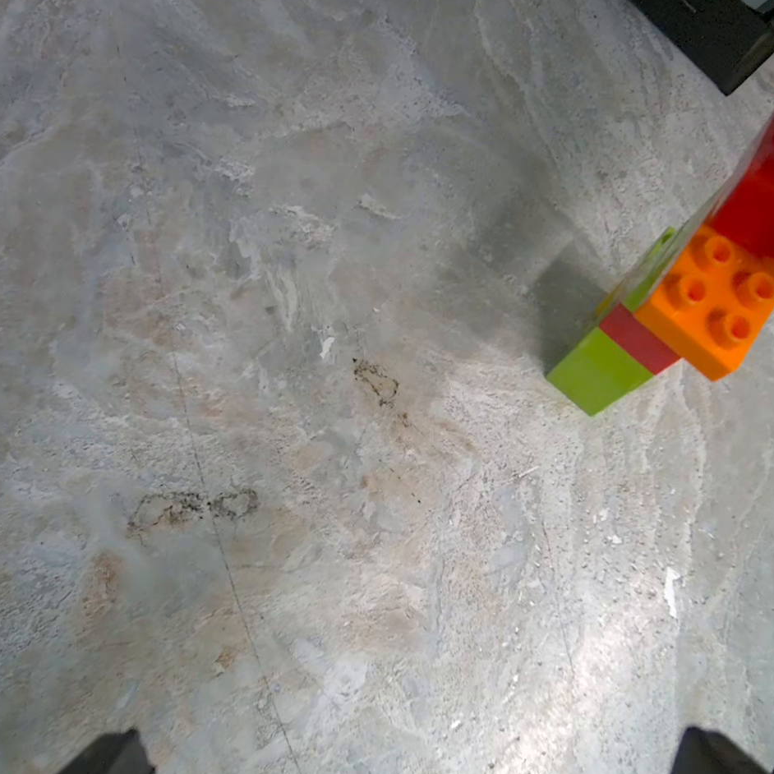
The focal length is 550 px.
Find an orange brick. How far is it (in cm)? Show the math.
Pixel: (708, 306)
Edge pixels: (674, 264), (759, 329)
Size in pixels = √((759 − 674)² + (329 − 264)²) = 107 px
Real size ≈ 3.1 cm
Depth = focal length × real size ÷ size in pixels = 550 × 3.1 ÷ 107 = 15.9 cm
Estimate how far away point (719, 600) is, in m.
0.276
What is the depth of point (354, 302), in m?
0.283
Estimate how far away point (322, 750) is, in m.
0.235
